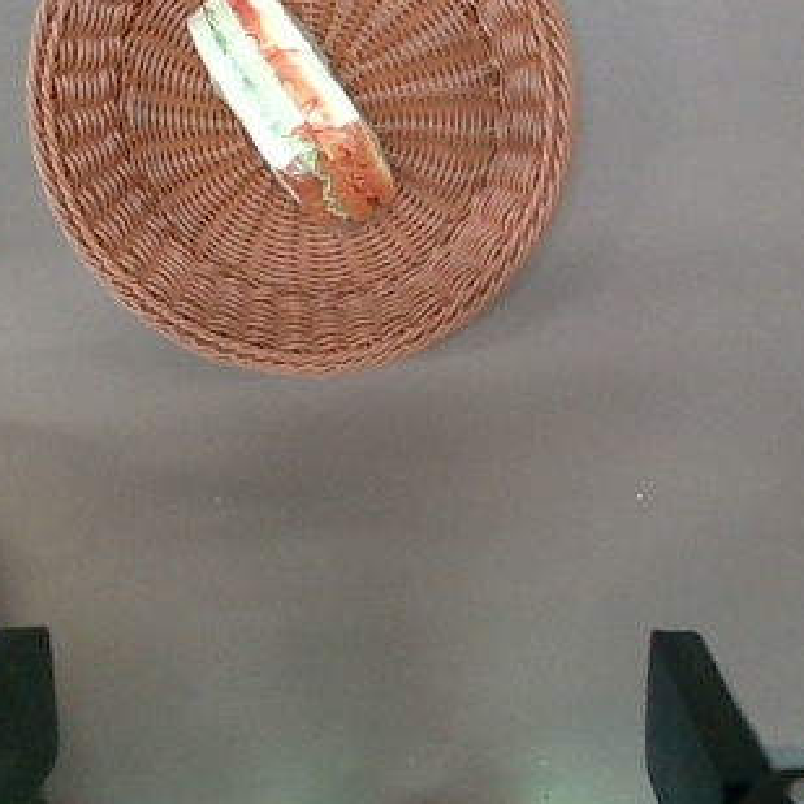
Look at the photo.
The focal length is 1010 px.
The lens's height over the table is 60.7 centimetres.
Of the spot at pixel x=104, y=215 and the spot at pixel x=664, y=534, the spot at pixel x=104, y=215 is higher.
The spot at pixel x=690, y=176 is 0.0 centimetres above the table.
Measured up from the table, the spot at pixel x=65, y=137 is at 4.9 centimetres.
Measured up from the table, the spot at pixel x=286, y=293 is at 2.0 centimetres.
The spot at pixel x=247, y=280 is 1.9 centimetres above the table.
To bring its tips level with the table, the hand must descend 46.3 centimetres.
